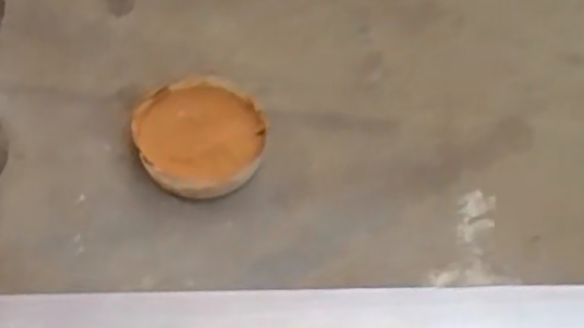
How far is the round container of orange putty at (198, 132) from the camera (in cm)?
60.6
